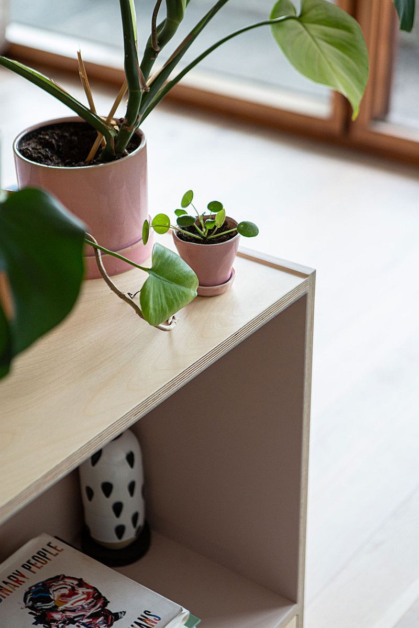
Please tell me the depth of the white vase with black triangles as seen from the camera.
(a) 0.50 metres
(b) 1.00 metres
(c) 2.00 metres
c
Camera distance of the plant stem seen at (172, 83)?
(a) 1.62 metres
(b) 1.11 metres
a
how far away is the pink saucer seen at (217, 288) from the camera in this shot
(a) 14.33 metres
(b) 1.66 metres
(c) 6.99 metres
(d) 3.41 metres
b
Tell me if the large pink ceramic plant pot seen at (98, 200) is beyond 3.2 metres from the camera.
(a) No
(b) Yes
a
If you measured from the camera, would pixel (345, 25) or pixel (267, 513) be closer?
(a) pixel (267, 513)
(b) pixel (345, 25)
b
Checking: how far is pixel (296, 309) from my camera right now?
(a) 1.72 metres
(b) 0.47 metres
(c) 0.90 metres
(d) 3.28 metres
a
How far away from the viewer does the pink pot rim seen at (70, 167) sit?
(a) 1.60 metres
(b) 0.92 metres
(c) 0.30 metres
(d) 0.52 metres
a
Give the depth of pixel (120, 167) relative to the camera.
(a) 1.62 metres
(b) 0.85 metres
a
